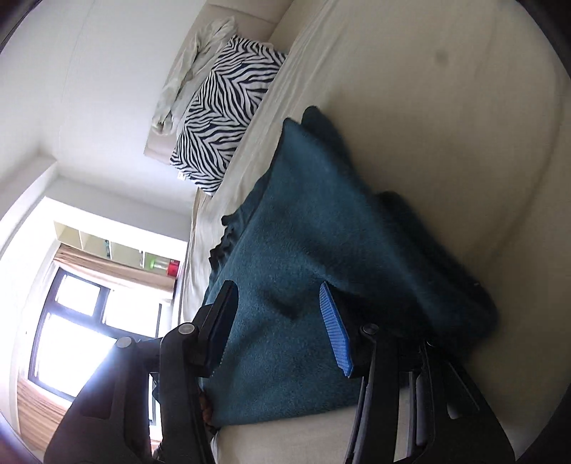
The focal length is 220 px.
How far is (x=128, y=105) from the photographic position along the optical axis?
1452 millimetres

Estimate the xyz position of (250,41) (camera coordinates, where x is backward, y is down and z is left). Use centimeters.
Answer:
(-57.6, -67.5, 10.0)

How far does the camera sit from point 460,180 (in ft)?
0.270

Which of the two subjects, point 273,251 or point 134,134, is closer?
point 273,251

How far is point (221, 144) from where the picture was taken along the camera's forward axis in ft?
2.327

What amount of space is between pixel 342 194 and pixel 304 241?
0.048m

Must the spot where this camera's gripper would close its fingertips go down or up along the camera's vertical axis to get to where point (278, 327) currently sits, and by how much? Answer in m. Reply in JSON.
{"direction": "down", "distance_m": 0.044}

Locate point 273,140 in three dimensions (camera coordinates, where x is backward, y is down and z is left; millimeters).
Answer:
(-348, -148, 8)

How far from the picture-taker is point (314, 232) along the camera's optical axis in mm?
168

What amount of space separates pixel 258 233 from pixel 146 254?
9.308 feet

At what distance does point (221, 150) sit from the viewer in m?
0.720

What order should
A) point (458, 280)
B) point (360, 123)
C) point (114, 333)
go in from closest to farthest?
point (458, 280) → point (360, 123) → point (114, 333)

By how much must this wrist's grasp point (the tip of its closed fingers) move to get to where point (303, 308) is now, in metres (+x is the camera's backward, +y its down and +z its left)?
(-0.027, 0.023, -0.017)

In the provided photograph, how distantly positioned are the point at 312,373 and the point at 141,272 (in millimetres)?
2946

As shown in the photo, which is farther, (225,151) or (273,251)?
(225,151)

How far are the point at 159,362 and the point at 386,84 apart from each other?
228 millimetres

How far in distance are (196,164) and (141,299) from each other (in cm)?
267.5

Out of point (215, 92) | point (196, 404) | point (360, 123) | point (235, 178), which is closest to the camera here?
point (196, 404)

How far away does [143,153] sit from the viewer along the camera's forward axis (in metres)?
1.711

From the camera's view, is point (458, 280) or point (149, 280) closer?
point (458, 280)

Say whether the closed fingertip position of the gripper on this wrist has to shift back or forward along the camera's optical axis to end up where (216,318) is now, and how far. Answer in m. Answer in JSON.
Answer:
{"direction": "back", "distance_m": 0.045}

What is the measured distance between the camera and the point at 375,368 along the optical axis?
0.179ft

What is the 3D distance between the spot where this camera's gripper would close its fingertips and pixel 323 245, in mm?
48

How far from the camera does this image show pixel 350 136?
0.172 m

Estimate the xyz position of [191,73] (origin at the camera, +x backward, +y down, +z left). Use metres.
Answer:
(-0.699, -0.647, 0.364)

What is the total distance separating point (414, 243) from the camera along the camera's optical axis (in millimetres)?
100

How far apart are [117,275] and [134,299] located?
442mm
